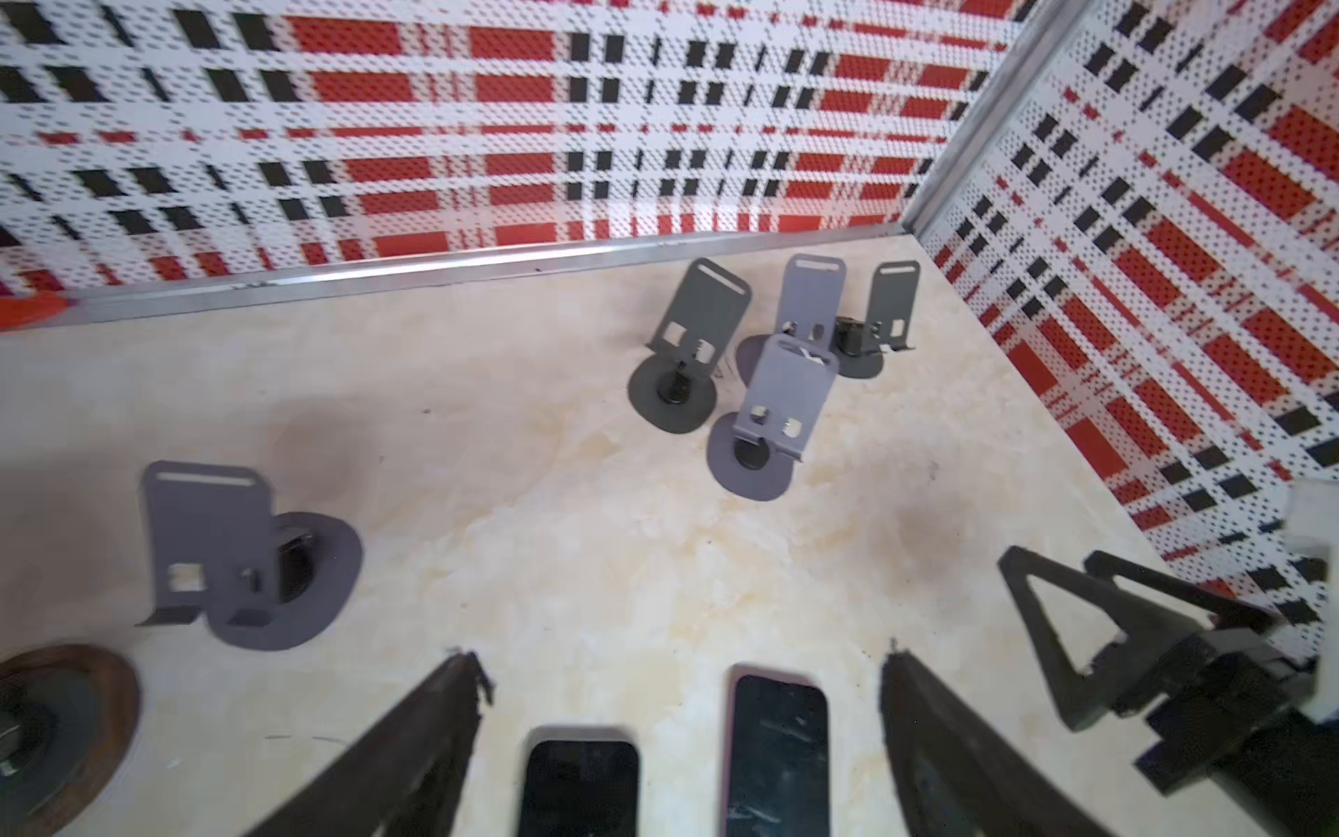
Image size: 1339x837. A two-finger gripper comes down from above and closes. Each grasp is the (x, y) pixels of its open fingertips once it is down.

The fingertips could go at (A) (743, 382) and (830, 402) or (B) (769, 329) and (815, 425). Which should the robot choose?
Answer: A

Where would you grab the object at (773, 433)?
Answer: [[737, 359], [839, 412]]

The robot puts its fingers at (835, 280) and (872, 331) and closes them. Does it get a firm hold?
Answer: No

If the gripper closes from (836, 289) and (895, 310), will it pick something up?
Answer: No

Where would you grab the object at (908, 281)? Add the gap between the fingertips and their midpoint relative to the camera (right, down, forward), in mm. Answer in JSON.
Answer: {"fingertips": [[850, 303], [925, 299]], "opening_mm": 90, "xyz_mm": [207, -103, 464]}

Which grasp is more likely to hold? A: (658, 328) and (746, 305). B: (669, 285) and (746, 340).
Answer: B

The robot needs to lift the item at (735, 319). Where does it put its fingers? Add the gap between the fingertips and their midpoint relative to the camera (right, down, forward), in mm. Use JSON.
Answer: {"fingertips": [[660, 296], [741, 347]], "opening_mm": 79, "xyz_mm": [18, -71, 391]}

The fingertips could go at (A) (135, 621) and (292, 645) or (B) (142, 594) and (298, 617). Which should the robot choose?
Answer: B

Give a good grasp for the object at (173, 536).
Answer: [[137, 526], [305, 525]]

